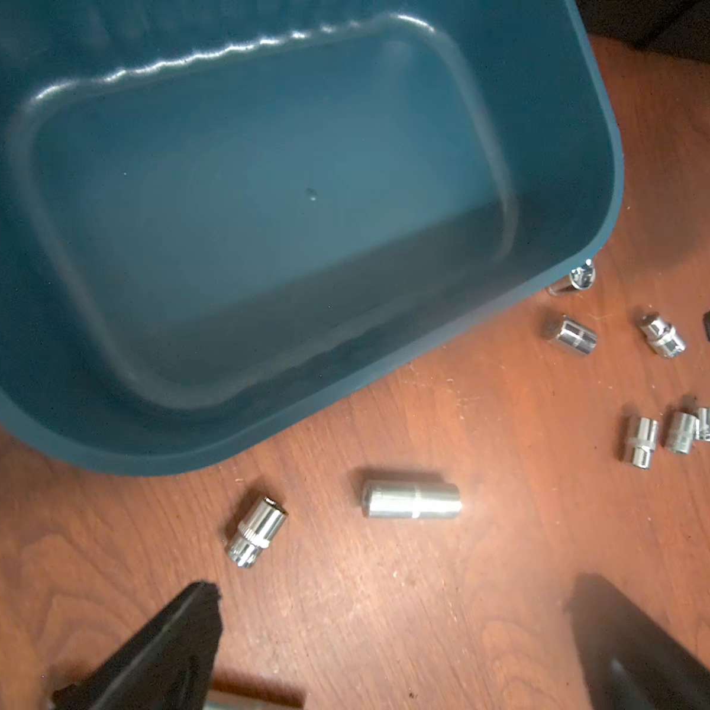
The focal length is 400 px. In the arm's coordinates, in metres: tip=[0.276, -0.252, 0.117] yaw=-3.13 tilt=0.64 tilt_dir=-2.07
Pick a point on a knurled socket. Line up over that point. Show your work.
Knurled socket: pixel (258, 531)
Where the gripper would land: (328, 489)
Offset right in the image ≈ -0.032 m
Offset up in the image ≈ -0.011 m
Image right, in the arm's axes = (cos(yaw), sin(yaw)) = (cos(-3.13), sin(-3.13)) = (-1.000, -0.012)
Image up, in the arm's axes = (-sin(yaw), cos(yaw)) = (0.012, -1.000)
Move = offset right · image right + offset up · image up = -0.032 · (-1.000, -0.012) + (-0.011) · (0.012, -1.000) = (0.032, 0.011) m
Target = tip + move = (0.276, -0.252) + (0.032, 0.011) = (0.308, -0.241) m
Length of the move = √(0.032² + 0.011²) = 0.034 m
Lined up already (within 0.02 m)? 0.034 ≥ 0.02, so no
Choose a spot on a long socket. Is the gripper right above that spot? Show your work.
Long socket: pixel (412, 499)
Where the gripper would land: (328, 489)
Offset right in the image ≈ 0.038 m
Offset up in the image ≈ -0.004 m
Image right, in the arm's axes = (cos(yaw), sin(yaw)) = (cos(-3.13), sin(-3.13)) = (-1.000, -0.012)
Image up, in the arm's axes = (-sin(yaw), cos(yaw)) = (0.012, -1.000)
Move = offset right · image right + offset up · image up = 0.038 · (-1.000, -0.012) + (-0.004) · (0.012, -1.000) = (-0.038, 0.004) m
Target = tip + move = (0.276, -0.252) + (-0.038, 0.004) = (0.238, -0.248) m
Length of the move = √((-0.038)² + 0.004²) = 0.038 m
Lined up (within 0.02 m)? 0.038 ≥ 0.02, so no
